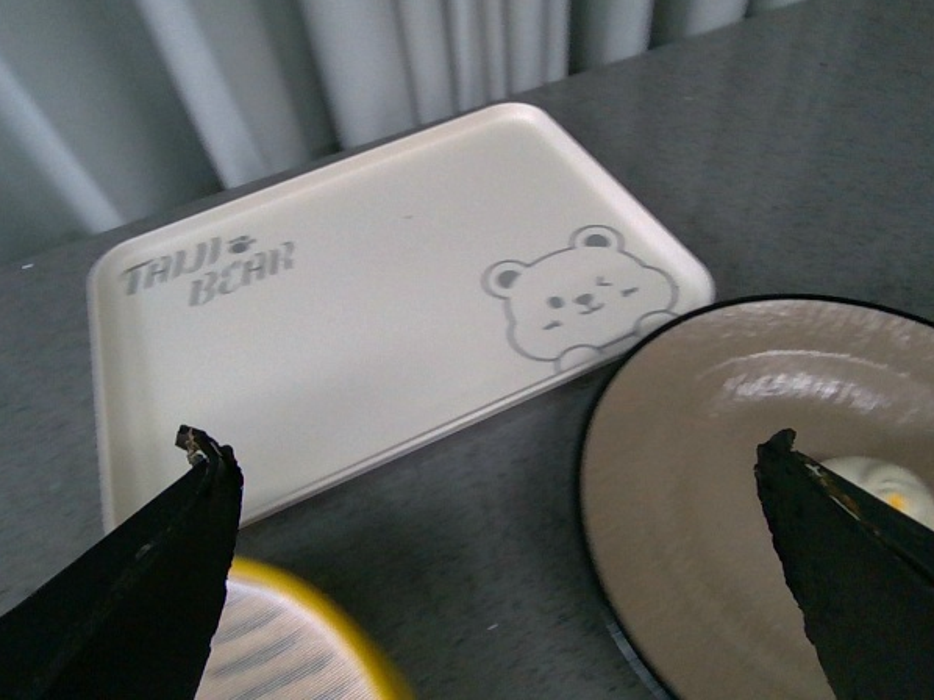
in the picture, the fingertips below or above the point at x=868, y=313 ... Below
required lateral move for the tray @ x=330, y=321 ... Left
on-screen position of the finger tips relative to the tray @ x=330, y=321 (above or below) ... Below
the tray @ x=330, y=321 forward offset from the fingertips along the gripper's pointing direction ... 30 cm
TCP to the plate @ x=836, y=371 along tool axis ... 18 cm
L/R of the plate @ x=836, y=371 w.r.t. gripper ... Right
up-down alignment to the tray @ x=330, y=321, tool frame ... Down by 14 cm
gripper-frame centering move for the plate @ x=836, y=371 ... Right by 19 cm and down by 10 cm
